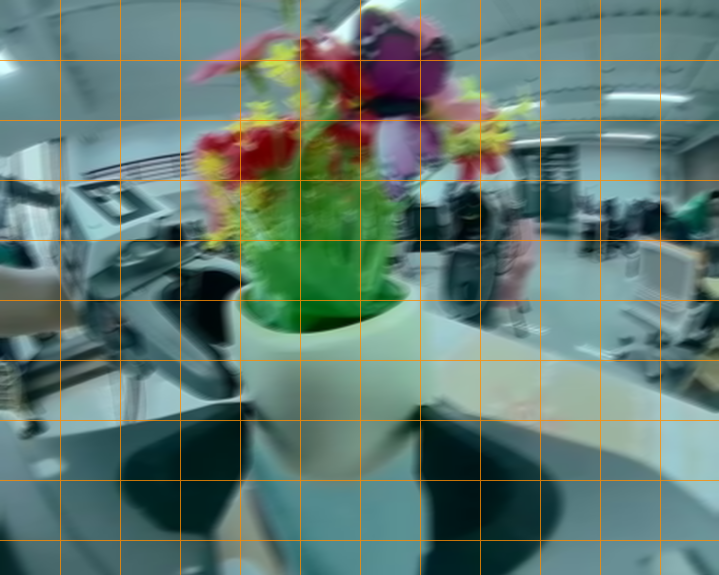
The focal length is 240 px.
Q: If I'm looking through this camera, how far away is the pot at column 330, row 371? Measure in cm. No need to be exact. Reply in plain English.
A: About 7 centimeters from the camera.
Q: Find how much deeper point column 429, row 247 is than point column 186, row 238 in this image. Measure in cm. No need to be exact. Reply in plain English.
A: I'd say 317 centimeters.
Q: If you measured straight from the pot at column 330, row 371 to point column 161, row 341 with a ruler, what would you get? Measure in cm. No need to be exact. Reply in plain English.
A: Around 10 centimeters.
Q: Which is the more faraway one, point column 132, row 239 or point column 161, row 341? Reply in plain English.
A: Point column 132, row 239, by depth.
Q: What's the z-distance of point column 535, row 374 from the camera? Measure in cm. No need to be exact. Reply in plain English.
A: It's 33 centimeters away.
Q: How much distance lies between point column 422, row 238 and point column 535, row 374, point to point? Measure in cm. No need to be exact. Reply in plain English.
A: 321 centimeters
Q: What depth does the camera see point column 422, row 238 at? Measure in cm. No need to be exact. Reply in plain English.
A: Close to 337 centimeters.
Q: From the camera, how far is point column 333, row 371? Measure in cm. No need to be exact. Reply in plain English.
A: Around 7 centimeters.
